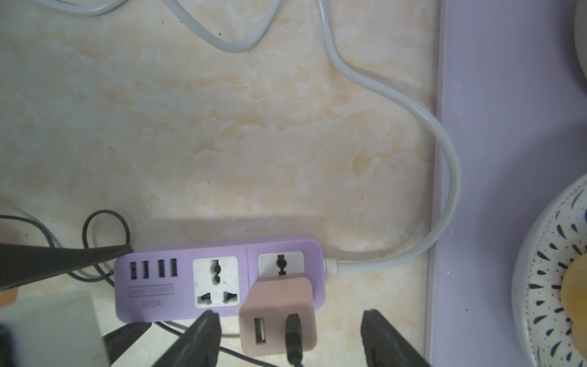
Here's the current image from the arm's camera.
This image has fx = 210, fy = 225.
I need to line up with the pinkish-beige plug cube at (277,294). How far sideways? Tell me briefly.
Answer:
Best guess: 0.9 cm to the left.
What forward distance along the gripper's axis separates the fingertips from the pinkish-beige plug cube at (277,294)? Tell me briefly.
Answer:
Approximately 2.0 cm.
